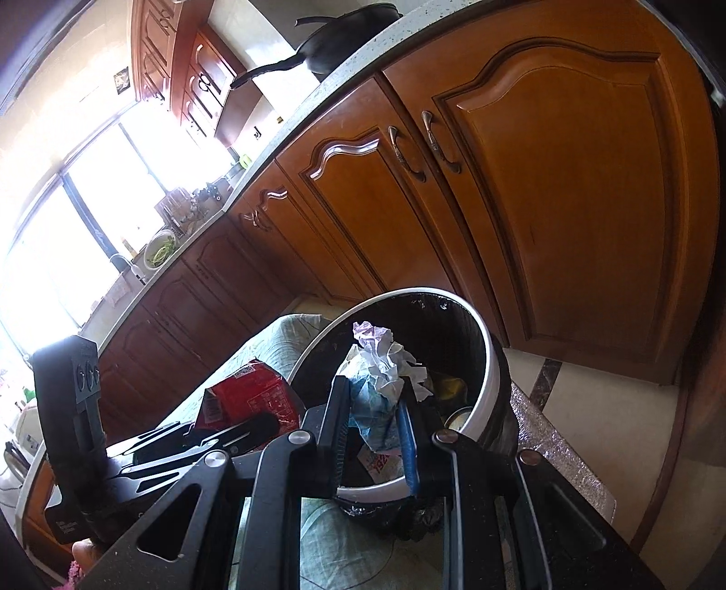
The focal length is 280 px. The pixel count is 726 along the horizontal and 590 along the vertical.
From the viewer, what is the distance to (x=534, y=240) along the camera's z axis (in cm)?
38.9

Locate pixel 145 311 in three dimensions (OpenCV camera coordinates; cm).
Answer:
(-121.6, 0.0, 116.9)

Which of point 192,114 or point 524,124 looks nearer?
point 524,124

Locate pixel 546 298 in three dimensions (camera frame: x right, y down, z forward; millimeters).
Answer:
(341, -24, 458)

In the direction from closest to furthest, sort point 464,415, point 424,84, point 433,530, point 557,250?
1. point 433,530
2. point 464,415
3. point 424,84
4. point 557,250

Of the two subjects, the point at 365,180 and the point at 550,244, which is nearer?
the point at 550,244

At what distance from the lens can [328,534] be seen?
0.160 meters

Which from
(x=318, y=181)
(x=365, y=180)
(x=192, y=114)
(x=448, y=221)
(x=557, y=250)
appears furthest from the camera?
(x=192, y=114)

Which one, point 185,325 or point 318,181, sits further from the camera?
point 185,325

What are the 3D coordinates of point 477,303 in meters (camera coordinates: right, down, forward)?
(0.249, -0.019, 0.606)

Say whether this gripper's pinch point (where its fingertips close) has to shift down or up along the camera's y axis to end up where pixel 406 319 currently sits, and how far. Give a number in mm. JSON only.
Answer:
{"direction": "up", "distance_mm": 28}

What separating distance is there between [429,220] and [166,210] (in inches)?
69.82

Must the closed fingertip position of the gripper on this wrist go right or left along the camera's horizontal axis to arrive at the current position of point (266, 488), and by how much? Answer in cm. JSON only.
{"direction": "left", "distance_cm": 2.5}

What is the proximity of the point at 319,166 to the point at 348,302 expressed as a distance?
663 mm

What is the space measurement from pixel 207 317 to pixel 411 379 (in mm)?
1580

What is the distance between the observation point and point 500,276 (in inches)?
19.70

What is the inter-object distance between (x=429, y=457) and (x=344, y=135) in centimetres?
54.2

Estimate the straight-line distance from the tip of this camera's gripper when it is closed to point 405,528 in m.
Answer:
0.125

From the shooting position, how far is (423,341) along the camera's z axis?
11.53 inches

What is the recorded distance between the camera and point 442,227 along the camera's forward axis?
0.501 metres

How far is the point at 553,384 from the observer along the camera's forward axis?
1.821 feet

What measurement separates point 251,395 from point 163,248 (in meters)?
1.896

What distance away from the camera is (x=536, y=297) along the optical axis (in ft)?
1.560

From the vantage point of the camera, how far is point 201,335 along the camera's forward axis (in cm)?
138.5

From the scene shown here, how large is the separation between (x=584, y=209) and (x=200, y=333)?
5.534 ft

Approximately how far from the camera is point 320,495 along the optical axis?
6.4 centimetres

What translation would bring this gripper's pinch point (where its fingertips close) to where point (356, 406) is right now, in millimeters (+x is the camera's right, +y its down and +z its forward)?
(-6, 3, -19)
